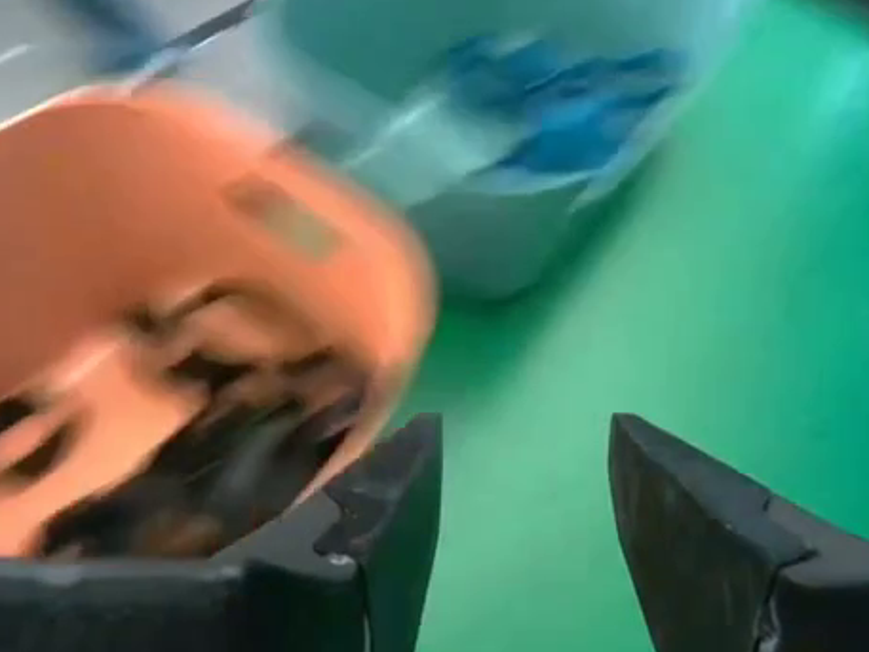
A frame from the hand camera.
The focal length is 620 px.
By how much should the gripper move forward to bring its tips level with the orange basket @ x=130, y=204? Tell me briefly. The orange basket: 19.6 centimetres.
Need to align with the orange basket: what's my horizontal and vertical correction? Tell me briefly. Translate 17.2 centimetres to the left and 1.5 centimetres up.
